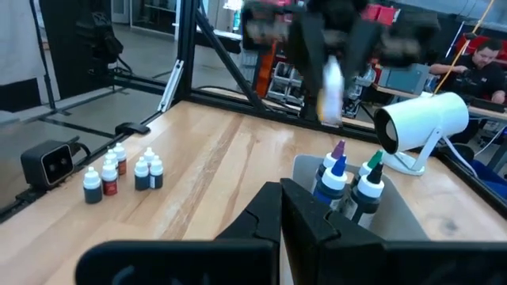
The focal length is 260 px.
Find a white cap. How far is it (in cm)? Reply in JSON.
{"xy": [92, 178], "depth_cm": 31.0}
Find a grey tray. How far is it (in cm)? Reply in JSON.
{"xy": [394, 225], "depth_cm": 32.1}
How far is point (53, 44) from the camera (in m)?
2.134
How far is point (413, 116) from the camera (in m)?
0.522
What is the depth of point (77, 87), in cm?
249.9
